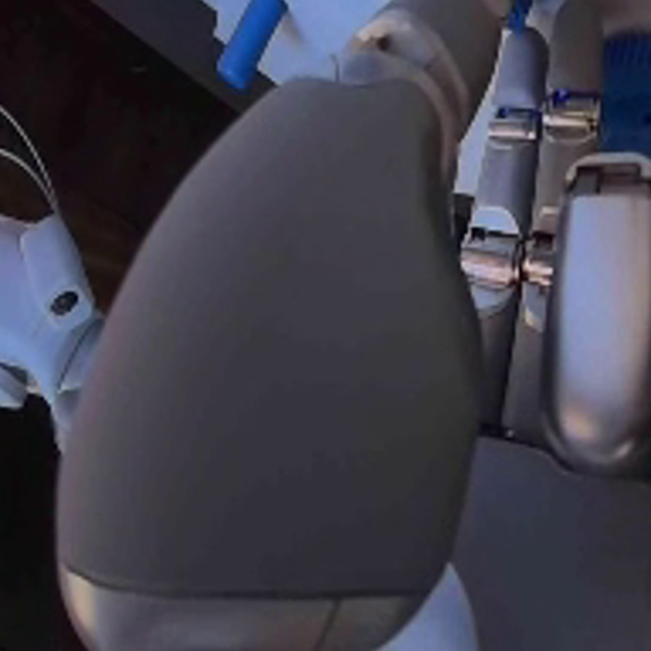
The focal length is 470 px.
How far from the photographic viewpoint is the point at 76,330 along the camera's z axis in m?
0.300

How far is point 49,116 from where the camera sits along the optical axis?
3.814 feet

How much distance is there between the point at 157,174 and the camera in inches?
54.09

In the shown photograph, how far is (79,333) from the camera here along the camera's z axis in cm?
30.4
